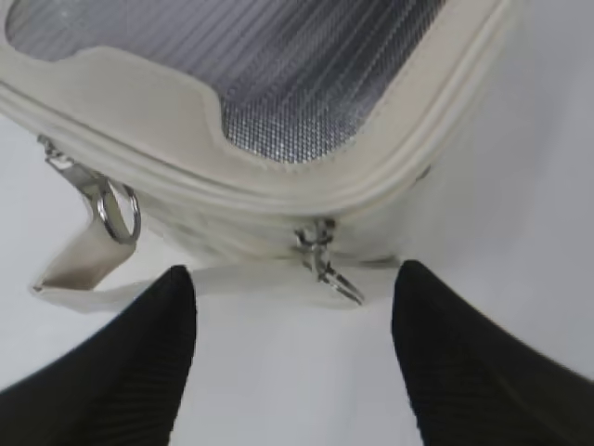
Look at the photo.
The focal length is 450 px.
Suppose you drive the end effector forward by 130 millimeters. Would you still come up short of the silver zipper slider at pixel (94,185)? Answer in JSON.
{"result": false}
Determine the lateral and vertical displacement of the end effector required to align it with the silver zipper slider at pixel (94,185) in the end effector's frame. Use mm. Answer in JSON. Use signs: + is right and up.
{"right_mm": -71, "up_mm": 12}
